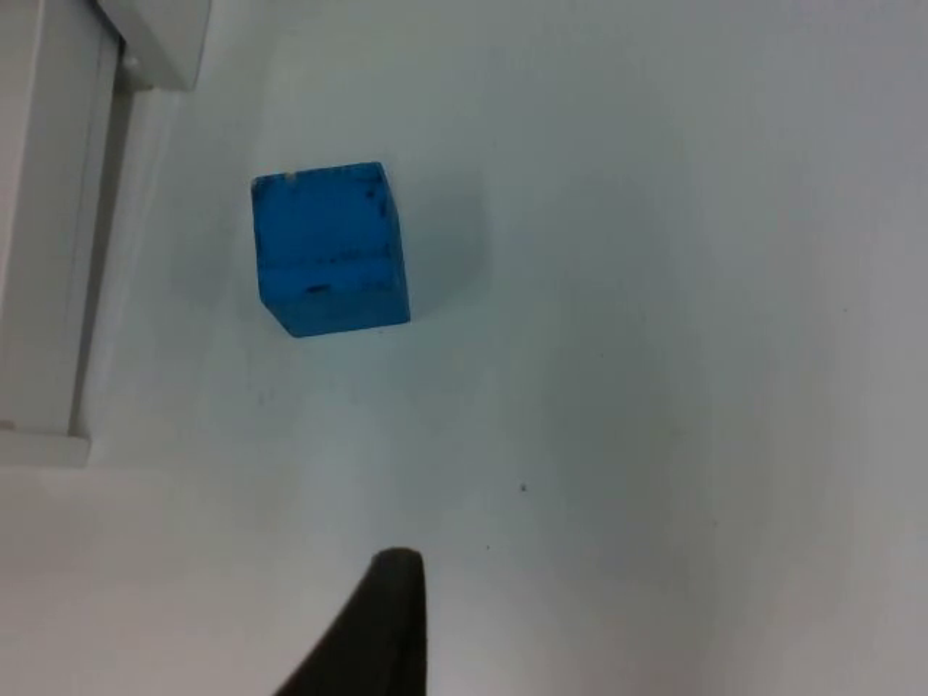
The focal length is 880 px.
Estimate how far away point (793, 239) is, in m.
0.37
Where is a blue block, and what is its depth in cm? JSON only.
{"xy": [326, 224], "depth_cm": 32.3}
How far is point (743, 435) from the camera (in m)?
0.35
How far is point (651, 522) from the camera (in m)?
0.34
